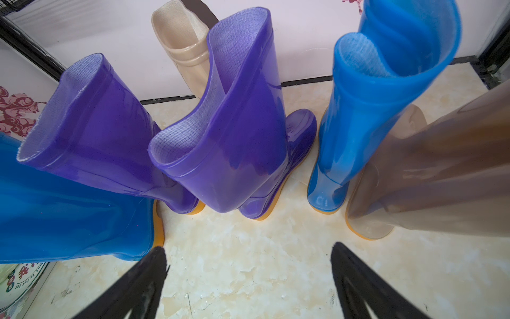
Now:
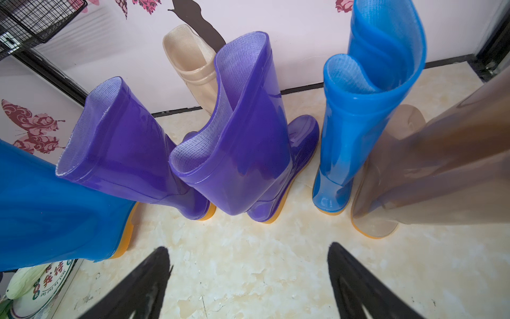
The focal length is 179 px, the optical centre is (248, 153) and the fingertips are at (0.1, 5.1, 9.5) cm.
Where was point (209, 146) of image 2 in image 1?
[197, 134]
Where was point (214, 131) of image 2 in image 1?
[204, 118]
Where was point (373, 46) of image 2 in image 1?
[391, 27]
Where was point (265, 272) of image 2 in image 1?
[254, 271]
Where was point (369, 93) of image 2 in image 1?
[387, 77]
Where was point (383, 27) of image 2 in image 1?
[404, 4]
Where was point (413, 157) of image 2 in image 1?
[416, 157]
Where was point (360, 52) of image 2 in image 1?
[375, 35]
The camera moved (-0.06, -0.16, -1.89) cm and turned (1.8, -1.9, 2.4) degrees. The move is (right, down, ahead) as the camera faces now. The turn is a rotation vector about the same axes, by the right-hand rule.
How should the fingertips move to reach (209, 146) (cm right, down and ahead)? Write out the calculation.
Match in image 1: (197, 134)
Lens distortion: small
Corrected for the turn = (197, 134) rotated by (-1.8, 1.9, -2.4) degrees = (203, 142)
Shift in x = 203 − 209 = -6 px, too small to triangulate
Depth by eye ≈ 15.2 cm
Right of the camera = (x − centre x) × depth ÷ focal length = (209 − 248) × 15.2 ÷ 179 = -3.3 cm
Down from the camera = (y − centre y) × depth ÷ focal length = (146 − 153) × 15.2 ÷ 179 = -0.6 cm
Offset = (right, down, depth) − fingertips = (-3.3, -0.6, 15.2) − (0.1, 5.1, 9.5) = (-3.4, -5.7, 5.7) cm
Would the fingertips close on that exact spot? no
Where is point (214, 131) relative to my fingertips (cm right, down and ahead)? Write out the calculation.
Match in image 1: (204, 118)
Lens distortion: small
Corrected for the turn = (204, 118) rotated by (-1.8, 1.9, -2.4) degrees = (209, 126)
Shift in x = 209 − 214 = -5 px, too small to triangulate
Depth by eye ≈ 15.4 cm
Right of the camera = (x − centre x) × depth ÷ focal length = (214 − 248) × 15.4 ÷ 179 = -2.9 cm
Down from the camera = (y − centre y) × depth ÷ focal length = (131 − 153) × 15.4 ÷ 179 = -1.9 cm
Offset = (right, down, depth) − fingertips = (-2.9, -1.9, 15.4) − (0.1, 5.1, 9.5) = (-3.0, -7.0, 5.9) cm
Would the fingertips close on that exact spot? no
